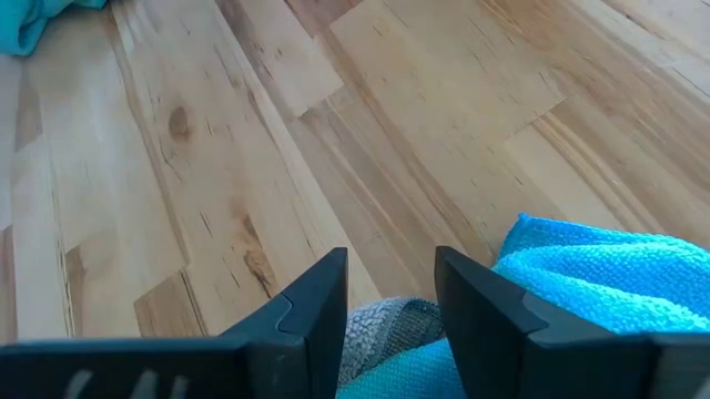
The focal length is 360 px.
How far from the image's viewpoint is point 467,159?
0.579ft

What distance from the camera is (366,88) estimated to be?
0.686ft

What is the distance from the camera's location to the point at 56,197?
26.3 centimetres

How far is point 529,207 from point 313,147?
117 millimetres

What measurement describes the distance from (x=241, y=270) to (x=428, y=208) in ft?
0.346

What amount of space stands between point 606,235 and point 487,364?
9.3 cm

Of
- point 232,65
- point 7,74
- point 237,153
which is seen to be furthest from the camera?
point 7,74

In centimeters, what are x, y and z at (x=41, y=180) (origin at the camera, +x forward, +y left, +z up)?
(27.6, 24.8, 1.6)

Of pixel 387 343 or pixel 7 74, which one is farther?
pixel 7 74

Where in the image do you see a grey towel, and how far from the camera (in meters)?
(382, 325), 0.138 meters

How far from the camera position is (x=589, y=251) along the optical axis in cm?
12.8

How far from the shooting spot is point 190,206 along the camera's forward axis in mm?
221

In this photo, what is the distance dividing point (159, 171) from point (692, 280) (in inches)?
10.86

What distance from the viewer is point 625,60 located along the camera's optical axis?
0.552 feet

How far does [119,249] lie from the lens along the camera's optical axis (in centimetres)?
22.8

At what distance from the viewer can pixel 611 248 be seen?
126 mm

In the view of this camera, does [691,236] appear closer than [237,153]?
Yes

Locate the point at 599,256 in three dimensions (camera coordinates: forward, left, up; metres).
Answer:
(0.125, -0.084, -0.020)

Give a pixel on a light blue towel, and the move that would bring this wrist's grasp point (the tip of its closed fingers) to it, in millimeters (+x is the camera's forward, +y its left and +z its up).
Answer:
(606, 276), offset (13, -73, -8)
